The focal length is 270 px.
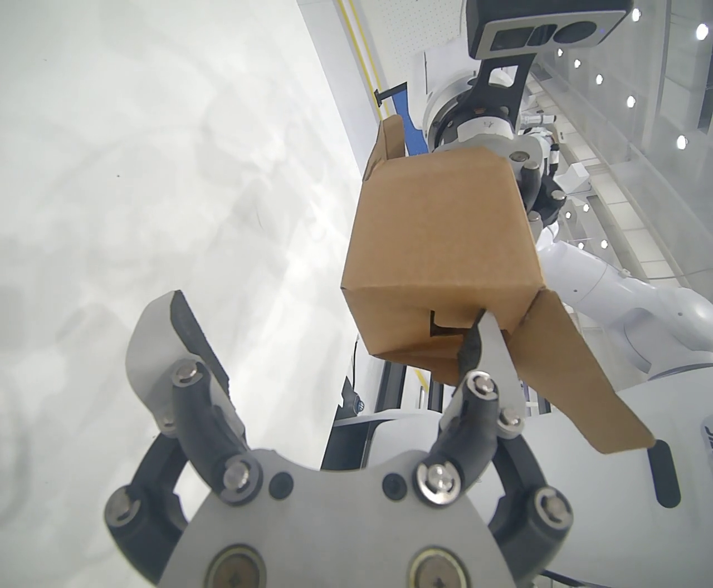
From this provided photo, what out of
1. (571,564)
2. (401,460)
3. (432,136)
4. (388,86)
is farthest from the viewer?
(388,86)

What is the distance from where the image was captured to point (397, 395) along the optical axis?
2.132m

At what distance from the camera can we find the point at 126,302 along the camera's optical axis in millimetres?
183

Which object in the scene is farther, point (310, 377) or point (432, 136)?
point (310, 377)

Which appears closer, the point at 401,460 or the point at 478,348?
the point at 401,460

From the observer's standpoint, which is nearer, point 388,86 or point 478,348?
point 478,348

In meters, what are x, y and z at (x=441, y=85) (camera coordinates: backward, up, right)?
(-0.215, 0.179, 0.085)

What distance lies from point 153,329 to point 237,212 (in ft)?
0.739

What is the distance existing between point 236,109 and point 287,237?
150 mm

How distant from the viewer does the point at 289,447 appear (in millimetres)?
326

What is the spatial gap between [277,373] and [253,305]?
0.288ft

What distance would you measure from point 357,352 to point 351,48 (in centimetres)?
248.4

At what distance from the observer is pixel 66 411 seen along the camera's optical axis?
0.148 metres

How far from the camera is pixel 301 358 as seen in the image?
0.362m

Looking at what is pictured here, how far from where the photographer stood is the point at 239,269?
277 millimetres

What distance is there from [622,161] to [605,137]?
57.9cm

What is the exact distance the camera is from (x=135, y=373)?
7.6 centimetres

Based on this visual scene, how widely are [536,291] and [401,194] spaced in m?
0.081

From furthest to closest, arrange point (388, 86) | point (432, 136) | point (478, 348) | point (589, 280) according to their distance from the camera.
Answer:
point (388, 86) → point (589, 280) → point (432, 136) → point (478, 348)

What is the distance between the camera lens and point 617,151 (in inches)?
157.35

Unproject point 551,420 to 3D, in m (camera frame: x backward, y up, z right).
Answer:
(-0.387, -0.185, 0.320)

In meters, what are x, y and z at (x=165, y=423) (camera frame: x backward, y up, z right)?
(-0.075, -0.036, -0.051)

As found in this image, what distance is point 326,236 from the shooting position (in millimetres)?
440
